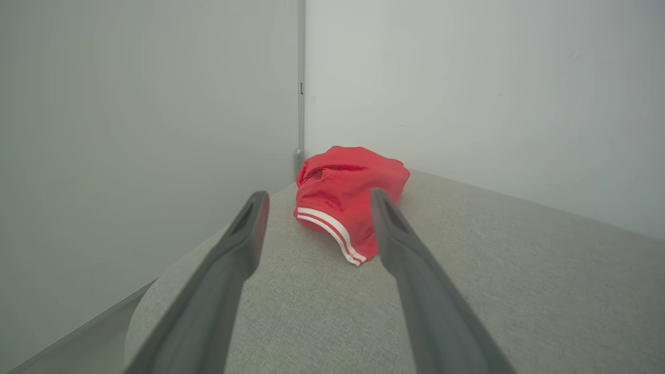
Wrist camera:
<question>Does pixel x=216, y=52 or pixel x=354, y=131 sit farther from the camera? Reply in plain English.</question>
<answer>Of pixel x=216, y=52 and pixel x=354, y=131, the one with the larger depth is pixel x=354, y=131.</answer>
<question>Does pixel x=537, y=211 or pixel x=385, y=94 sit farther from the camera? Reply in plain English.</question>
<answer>Of pixel x=537, y=211 and pixel x=385, y=94, the one with the larger depth is pixel x=385, y=94.</answer>
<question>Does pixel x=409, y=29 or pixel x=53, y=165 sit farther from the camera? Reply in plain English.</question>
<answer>Of pixel x=409, y=29 and pixel x=53, y=165, the one with the larger depth is pixel x=409, y=29.</answer>
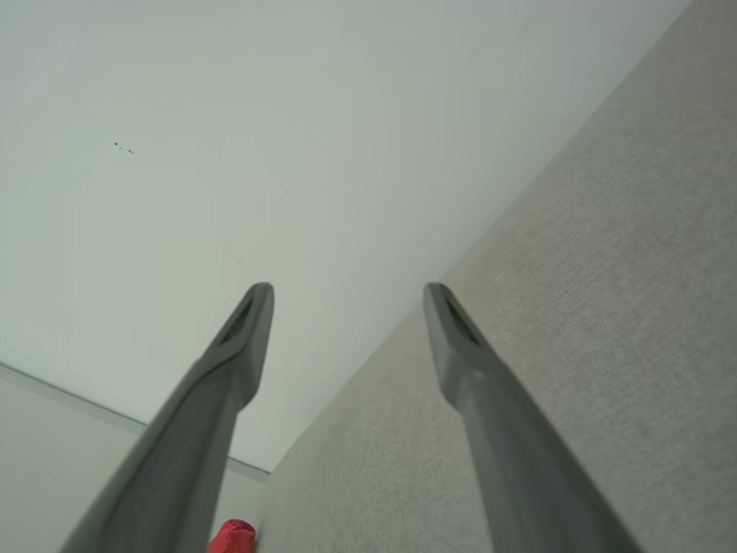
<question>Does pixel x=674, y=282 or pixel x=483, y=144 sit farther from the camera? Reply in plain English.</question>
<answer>Of pixel x=674, y=282 and pixel x=483, y=144, the one with the larger depth is pixel x=483, y=144.</answer>
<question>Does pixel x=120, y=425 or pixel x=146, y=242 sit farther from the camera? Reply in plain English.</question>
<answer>Of pixel x=120, y=425 and pixel x=146, y=242, the one with the larger depth is pixel x=120, y=425.</answer>
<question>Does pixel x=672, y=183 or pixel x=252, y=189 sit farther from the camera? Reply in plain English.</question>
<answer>Of pixel x=672, y=183 and pixel x=252, y=189, the one with the larger depth is pixel x=252, y=189.</answer>
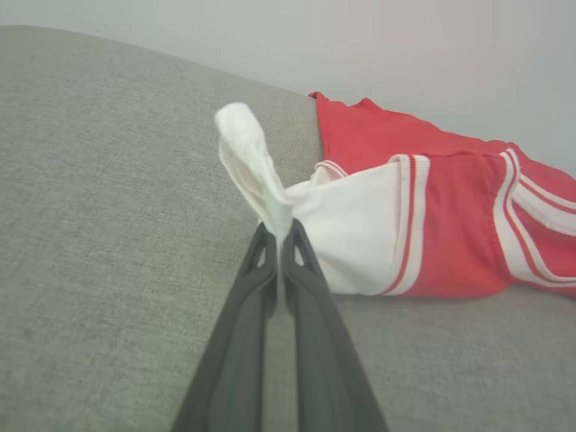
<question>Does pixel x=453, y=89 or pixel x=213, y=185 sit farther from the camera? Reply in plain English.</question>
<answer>Of pixel x=453, y=89 and pixel x=213, y=185, the one with the larger depth is pixel x=453, y=89.</answer>
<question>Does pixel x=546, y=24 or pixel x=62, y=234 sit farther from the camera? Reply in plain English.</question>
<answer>Of pixel x=546, y=24 and pixel x=62, y=234, the one with the larger depth is pixel x=546, y=24.</answer>
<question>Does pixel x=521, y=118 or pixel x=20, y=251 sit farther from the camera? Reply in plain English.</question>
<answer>Of pixel x=521, y=118 and pixel x=20, y=251, the one with the larger depth is pixel x=521, y=118.</answer>
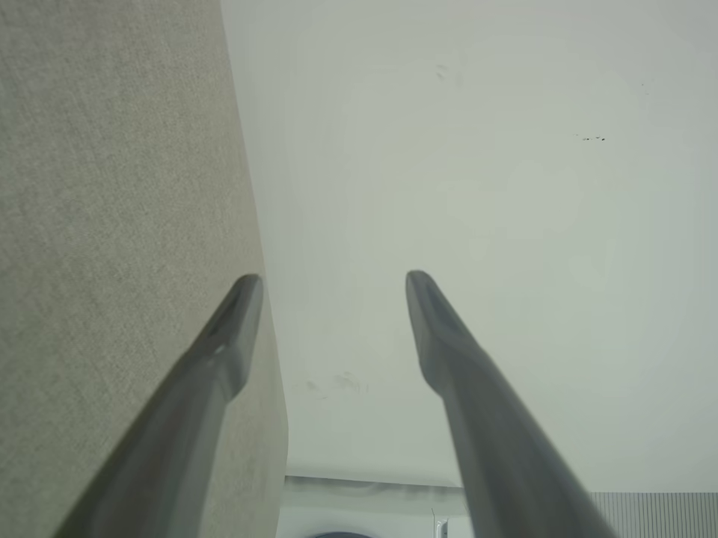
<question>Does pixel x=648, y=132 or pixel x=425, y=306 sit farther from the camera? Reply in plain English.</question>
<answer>Of pixel x=648, y=132 and pixel x=425, y=306, the one with the larger depth is pixel x=648, y=132.</answer>
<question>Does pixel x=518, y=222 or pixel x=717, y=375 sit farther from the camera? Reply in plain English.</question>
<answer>Of pixel x=518, y=222 and pixel x=717, y=375, the one with the larger depth is pixel x=717, y=375.</answer>
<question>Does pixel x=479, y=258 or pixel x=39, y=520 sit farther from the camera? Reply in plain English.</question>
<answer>Of pixel x=479, y=258 and pixel x=39, y=520, the one with the larger depth is pixel x=479, y=258.</answer>
